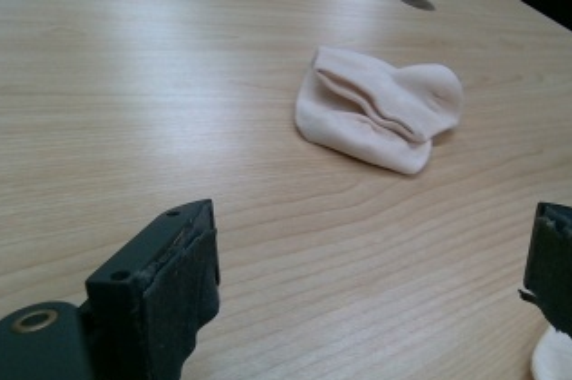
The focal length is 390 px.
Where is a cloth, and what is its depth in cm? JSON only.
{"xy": [373, 107], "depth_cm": 22.3}
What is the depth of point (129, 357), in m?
0.062
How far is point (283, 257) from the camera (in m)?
0.152
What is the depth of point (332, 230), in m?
0.169
